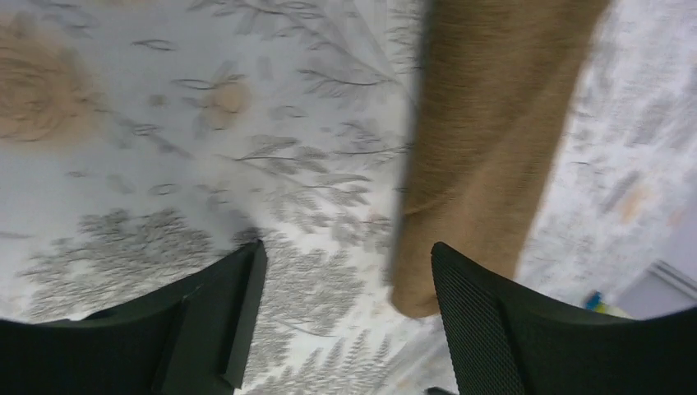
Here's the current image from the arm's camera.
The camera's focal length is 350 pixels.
Of the spot at pixel (521, 67) and the spot at pixel (61, 95), the one sitting further away is the spot at pixel (521, 67).
Weighing the spot at pixel (484, 274) against the spot at pixel (94, 305) for camera distance, the nearer is the spot at pixel (484, 274).
The spot at pixel (150, 327) lies at roughly 2.6 inches from the camera.
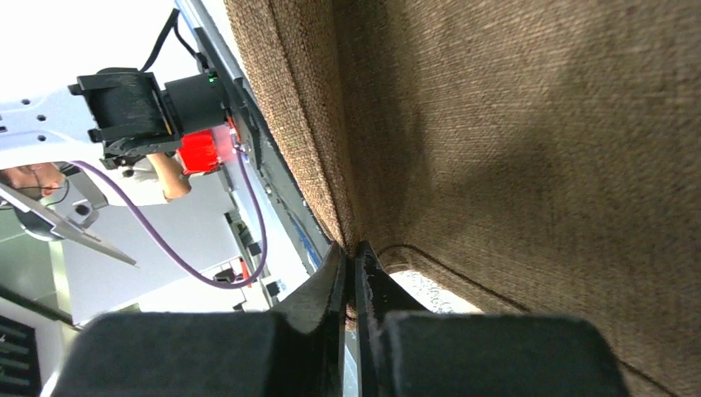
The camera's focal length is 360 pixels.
Of the spot at pixel (239, 267) and the spot at pixel (510, 92), the one sitting further away is the spot at pixel (239, 267).
Weighing the spot at pixel (660, 286) against the spot at pixel (227, 111) for camera distance, the nearer is the spot at pixel (660, 286).
The spot at pixel (619, 83) lies at roughly 2.8 inches from the camera.
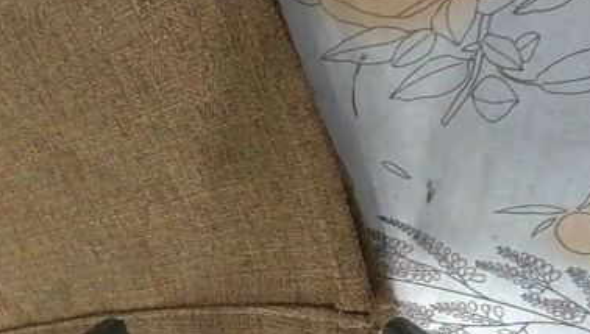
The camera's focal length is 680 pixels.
Of the spot at pixel (458, 300) and the spot at pixel (181, 267), the one sitting further away is the spot at pixel (181, 267).
The spot at pixel (230, 287) lies at roughly 7.5 inches from the camera.
